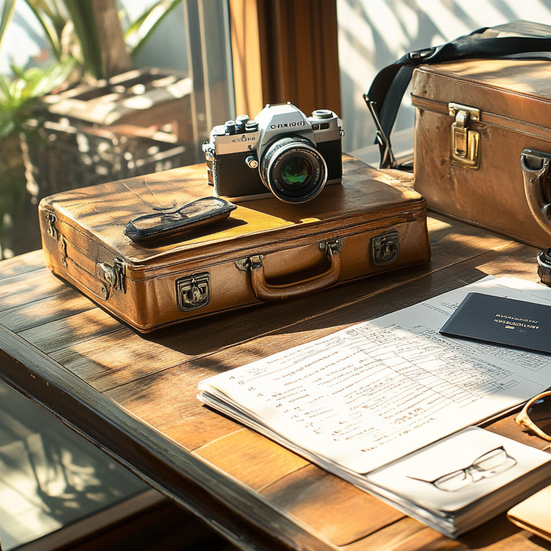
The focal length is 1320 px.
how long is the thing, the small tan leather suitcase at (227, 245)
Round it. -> ~0.4 meters
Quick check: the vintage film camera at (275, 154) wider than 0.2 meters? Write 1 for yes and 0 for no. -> 0
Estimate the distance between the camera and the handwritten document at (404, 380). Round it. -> ~1.1 meters
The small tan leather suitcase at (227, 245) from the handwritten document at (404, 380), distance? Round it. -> ~0.2 meters
